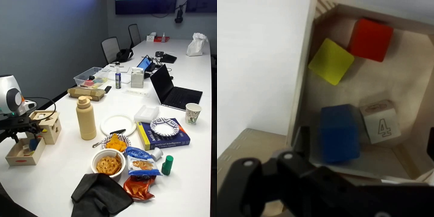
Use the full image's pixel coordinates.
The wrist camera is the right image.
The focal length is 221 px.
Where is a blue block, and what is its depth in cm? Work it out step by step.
Position in the image: (340, 135)
Opposite edges: (317, 137), (359, 131)
Apparent span = √((359 - 317)² + (137 - 131)²) = 42 px
Actual span ≈ 3.5 cm
Depth = focal length × actual span / apparent span = 221 × 3.5 / 42 = 18.4 cm
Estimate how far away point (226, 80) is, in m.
0.225
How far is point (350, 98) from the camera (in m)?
0.231
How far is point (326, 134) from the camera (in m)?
0.182
